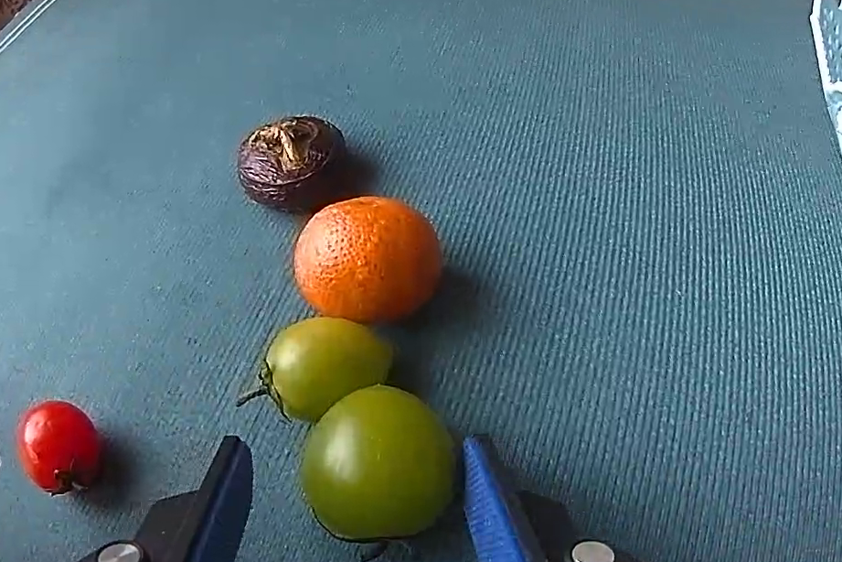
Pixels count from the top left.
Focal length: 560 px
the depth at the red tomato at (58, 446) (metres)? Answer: roughly 0.139 metres
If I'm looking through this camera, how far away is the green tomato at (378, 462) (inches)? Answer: roughly 4.4 inches
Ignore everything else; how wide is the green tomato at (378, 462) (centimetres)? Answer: roughly 3.4 centimetres
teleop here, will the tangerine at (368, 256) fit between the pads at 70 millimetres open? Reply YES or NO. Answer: YES
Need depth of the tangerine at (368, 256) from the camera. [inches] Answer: roughly 5.4 inches
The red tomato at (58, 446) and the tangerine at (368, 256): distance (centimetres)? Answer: roughly 10.0 centimetres
